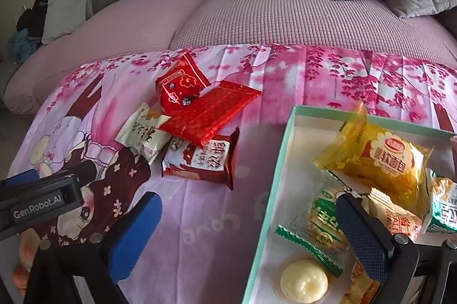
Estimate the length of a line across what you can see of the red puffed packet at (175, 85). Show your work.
Actual size ≈ 5.8 cm
Edge pixels: (158, 98), (199, 69)
Size in pixels = √((199 − 158)² + (98 − 69)²) = 50 px
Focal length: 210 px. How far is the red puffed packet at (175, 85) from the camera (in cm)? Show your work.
Distance from the camera = focal length × actual size ÷ size in pixels = 210 × 5.8 ÷ 50 = 24.4 cm
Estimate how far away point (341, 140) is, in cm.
16.8
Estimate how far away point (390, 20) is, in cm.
31.8
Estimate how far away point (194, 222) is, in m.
0.175
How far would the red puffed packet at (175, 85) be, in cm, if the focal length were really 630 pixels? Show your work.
Distance from the camera = focal length × actual size ÷ size in pixels = 630 × 5.8 ÷ 50 = 73.1 cm
